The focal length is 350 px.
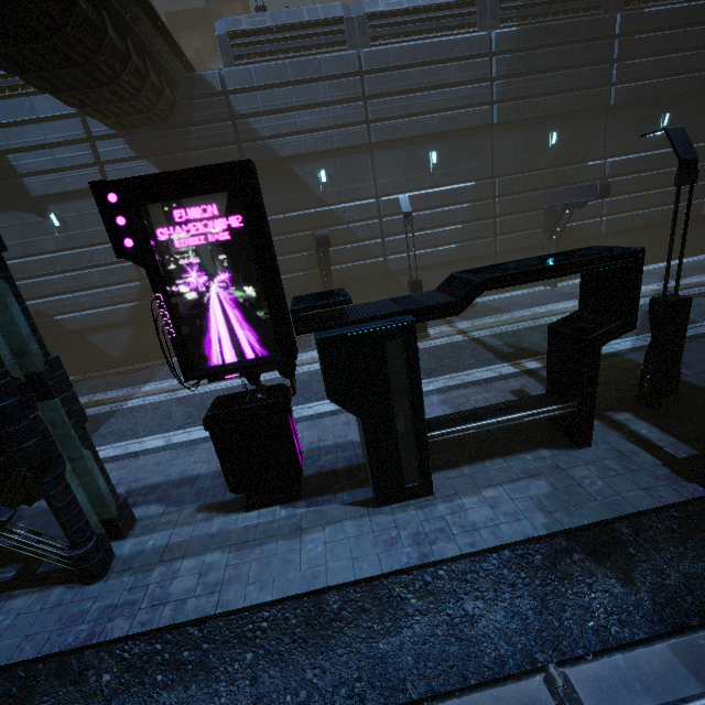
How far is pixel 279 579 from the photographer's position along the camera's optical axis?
546 cm

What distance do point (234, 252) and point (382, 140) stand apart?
14093 millimetres

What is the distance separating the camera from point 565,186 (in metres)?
18.3

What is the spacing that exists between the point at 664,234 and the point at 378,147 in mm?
17038

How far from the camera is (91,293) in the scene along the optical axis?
16969mm

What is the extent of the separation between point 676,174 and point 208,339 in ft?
29.2

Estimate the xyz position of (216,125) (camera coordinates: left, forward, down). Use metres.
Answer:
(5.97, 15.46, -9.98)

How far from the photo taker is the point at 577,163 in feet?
60.1

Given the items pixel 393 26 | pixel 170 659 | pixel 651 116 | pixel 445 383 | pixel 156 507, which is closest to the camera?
pixel 170 659

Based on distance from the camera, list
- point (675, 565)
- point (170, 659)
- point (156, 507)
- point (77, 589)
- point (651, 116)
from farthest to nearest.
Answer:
point (651, 116) > point (156, 507) > point (77, 589) > point (675, 565) > point (170, 659)

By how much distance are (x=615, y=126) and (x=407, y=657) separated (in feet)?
78.1

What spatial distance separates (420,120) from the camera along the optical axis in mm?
16406

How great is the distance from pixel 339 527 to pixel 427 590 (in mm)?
1726

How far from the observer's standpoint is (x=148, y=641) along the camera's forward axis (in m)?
5.07

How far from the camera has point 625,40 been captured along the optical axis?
16406 mm

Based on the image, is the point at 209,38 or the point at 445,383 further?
the point at 209,38

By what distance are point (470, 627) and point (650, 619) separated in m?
2.51

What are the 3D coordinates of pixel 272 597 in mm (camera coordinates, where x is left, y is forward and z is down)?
(1181, 5215, 3626)

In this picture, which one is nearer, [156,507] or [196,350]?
[196,350]

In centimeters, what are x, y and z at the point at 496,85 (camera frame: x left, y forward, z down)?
(-666, 1633, -1237)

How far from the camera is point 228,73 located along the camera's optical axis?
14.9 metres

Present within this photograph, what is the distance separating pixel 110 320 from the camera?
17.5 m
